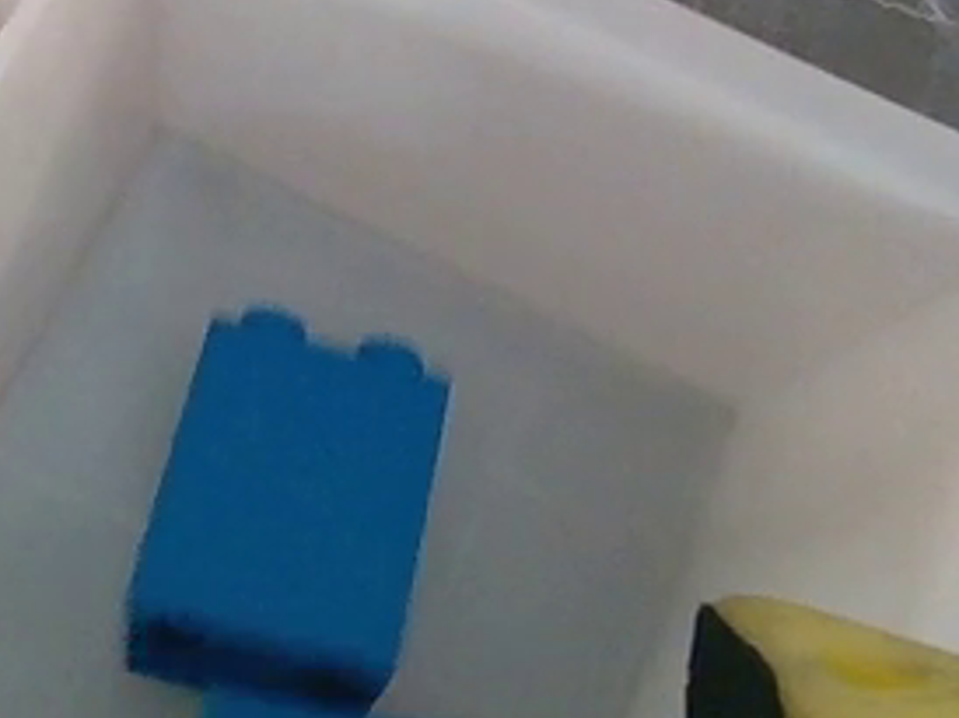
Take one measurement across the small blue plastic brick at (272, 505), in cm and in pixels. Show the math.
True size ≈ 3.2 cm
Opposite edges: (161, 483), (422, 536)
Size in pixels = √((422 − 161)² + (536 − 483)²) = 266 px
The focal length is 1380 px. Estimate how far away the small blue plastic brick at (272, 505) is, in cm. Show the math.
Depth = focal length × true size ÷ size in pixels = 1380 × 3.2 ÷ 266 = 16.6 cm
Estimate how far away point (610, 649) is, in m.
0.193
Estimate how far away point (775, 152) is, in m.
0.145
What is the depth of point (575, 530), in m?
0.198
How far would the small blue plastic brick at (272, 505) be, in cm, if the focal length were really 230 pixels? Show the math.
Depth = focal length × true size ÷ size in pixels = 230 × 3.2 ÷ 266 = 2.8 cm
